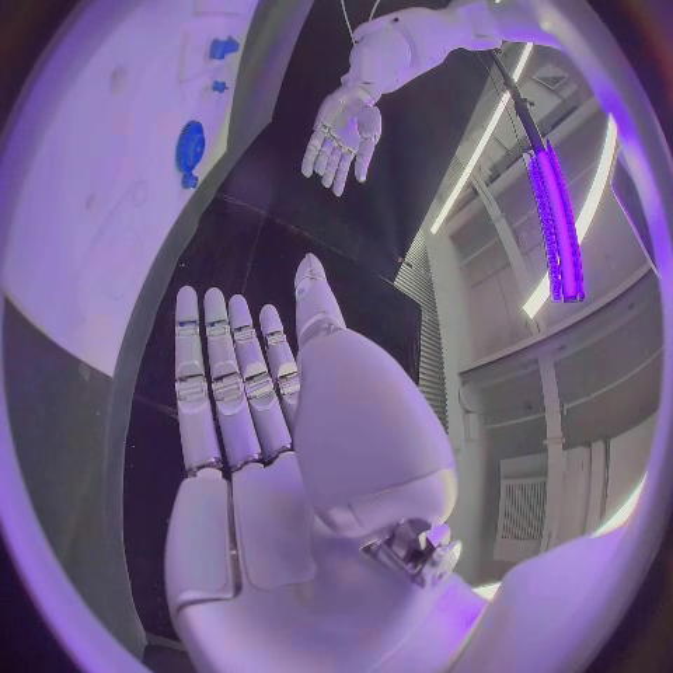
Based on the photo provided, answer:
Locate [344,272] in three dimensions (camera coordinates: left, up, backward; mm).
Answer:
(-80, 273, -1000)

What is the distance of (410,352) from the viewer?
107.8 centimetres

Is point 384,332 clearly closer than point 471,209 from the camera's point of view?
Yes

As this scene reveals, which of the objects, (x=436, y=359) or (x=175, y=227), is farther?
(x=436, y=359)

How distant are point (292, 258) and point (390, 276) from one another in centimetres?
72.1

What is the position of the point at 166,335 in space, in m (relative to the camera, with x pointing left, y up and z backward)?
(0.617, 0.000, -0.560)

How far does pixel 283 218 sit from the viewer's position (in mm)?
933

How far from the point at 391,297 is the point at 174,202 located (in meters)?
1.106

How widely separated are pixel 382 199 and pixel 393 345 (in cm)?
67.7

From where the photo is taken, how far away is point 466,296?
2026 mm

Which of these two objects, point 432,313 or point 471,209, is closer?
point 432,313

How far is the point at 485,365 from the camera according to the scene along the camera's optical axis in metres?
1.350

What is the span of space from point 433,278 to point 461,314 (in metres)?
0.515

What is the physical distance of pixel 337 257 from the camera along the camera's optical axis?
39.66 inches

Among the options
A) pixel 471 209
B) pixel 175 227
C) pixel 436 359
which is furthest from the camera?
pixel 471 209

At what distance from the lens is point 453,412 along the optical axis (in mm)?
1228

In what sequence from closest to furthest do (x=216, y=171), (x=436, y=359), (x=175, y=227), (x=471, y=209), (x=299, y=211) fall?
1. (x=175, y=227)
2. (x=216, y=171)
3. (x=299, y=211)
4. (x=436, y=359)
5. (x=471, y=209)

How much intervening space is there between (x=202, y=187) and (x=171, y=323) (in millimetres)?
510

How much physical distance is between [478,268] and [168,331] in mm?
3140

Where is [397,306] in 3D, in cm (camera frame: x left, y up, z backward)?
(-42.1, 14.5, -112.2)

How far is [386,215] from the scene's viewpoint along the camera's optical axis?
1.018 metres

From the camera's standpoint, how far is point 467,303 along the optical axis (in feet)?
6.502

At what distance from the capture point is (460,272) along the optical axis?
2.175m
